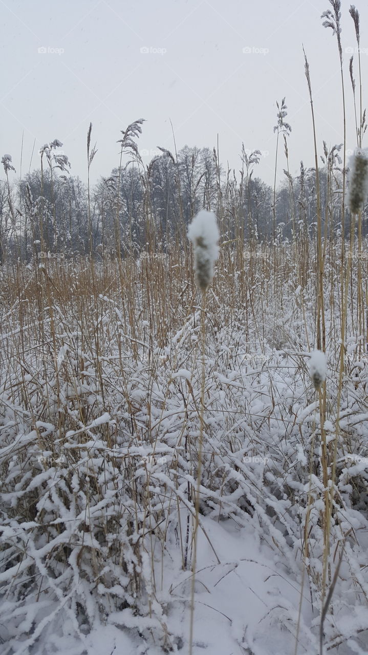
the snow clump on grass @ [204, 245] camera depth: 0.64 metres
the surface at [354, 173] camera depth: 0.76 metres
the surface at [201, 245] camera depth: 0.64 metres
the surface at [366, 187] camera depth: 0.75 metres
